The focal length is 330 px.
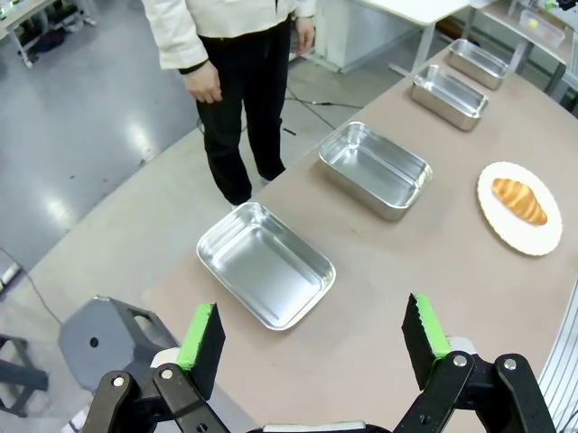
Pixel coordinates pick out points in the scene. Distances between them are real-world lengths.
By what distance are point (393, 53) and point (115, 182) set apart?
2.299 metres

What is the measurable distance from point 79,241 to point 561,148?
2.127 m

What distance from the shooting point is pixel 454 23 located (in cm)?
249.6

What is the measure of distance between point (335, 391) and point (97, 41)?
12.328ft

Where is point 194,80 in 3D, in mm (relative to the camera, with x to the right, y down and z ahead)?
(-254, -379, 804)

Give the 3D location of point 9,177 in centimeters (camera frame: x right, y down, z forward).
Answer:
(-209.1, -33.0, 179.3)

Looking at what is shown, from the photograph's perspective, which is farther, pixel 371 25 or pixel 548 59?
pixel 548 59

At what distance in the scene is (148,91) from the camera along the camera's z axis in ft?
7.059

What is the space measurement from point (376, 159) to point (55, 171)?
2.125 m

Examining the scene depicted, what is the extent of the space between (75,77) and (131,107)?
1028 millimetres

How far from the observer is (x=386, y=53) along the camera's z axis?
2359 millimetres

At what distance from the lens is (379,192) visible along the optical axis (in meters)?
0.574

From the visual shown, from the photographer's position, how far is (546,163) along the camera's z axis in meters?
0.628

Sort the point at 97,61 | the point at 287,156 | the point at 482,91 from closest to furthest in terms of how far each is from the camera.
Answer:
the point at 482,91, the point at 287,156, the point at 97,61

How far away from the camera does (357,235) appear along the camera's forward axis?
1.755 feet

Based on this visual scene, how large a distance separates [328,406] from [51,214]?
1.974 metres

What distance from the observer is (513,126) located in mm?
689

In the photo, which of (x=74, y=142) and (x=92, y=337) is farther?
(x=74, y=142)

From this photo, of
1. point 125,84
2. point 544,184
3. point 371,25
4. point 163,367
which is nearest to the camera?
point 163,367

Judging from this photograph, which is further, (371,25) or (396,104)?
(371,25)

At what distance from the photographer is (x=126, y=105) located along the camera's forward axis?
208.8 centimetres

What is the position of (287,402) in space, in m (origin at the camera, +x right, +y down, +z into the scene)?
(-0.002, 0.250, 0.405)

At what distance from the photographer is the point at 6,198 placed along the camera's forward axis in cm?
169.8
